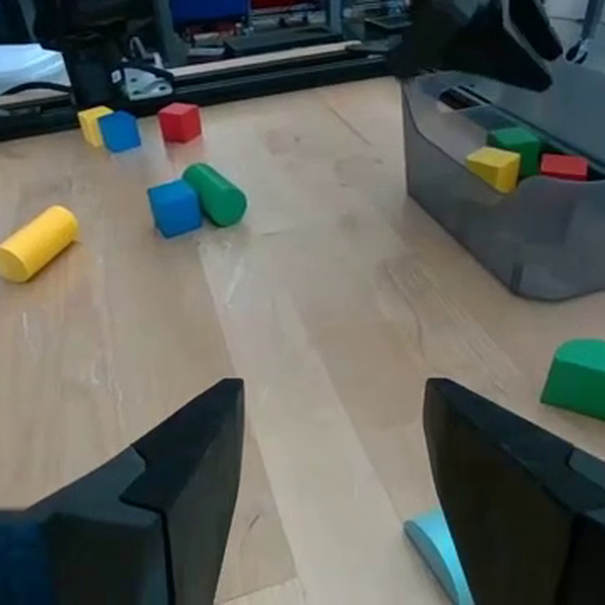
> If someone blew on the green half-round from the side facing away from the middle of the photo, which way would it drift in the image, left or right?
left
> In a per-half count of items, which half's total, right or left, does the green half-round add to?
right
